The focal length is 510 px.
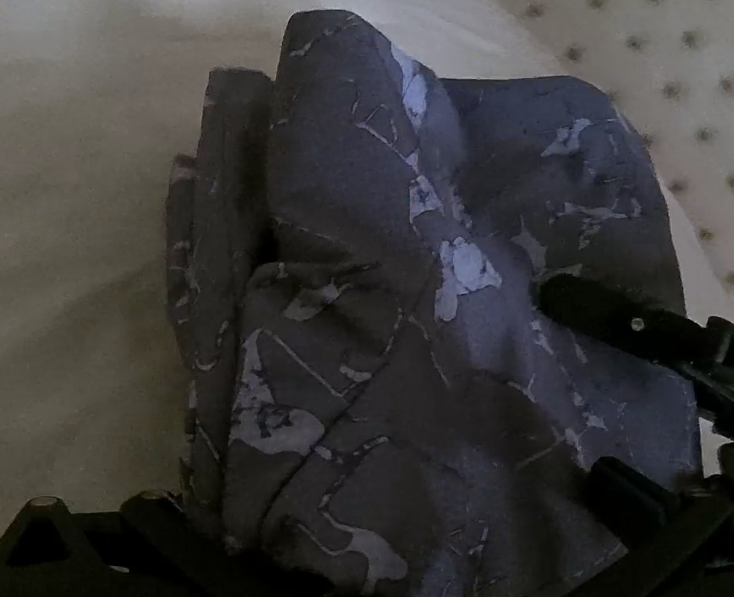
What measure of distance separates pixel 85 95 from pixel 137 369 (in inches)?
5.36

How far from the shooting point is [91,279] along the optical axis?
0.530 feet

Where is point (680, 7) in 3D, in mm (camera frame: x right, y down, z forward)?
(686, -709, 875)

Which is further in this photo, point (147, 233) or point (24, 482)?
point (147, 233)

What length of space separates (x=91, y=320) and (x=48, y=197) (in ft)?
0.18

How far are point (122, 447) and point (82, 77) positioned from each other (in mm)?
175

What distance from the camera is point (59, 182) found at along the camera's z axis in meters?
0.17

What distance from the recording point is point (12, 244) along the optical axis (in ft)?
0.48

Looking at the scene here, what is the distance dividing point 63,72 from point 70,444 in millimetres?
174

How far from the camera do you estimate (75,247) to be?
163 millimetres

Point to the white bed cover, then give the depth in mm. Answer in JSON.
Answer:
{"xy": [26, 231], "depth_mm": 152}

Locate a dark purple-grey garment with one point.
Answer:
(408, 313)

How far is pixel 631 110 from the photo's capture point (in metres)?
1.03

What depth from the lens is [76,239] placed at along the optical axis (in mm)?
165

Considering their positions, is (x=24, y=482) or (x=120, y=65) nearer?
(x=24, y=482)

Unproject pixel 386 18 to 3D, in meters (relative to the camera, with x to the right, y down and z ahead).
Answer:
(0.012, -0.328, 0.532)

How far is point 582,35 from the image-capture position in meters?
1.02

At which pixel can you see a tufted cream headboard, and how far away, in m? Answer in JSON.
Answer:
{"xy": [709, 94], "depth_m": 0.916}

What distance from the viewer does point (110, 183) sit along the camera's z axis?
18.7 cm

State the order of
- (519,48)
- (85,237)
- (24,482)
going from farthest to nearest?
(519,48) → (85,237) → (24,482)
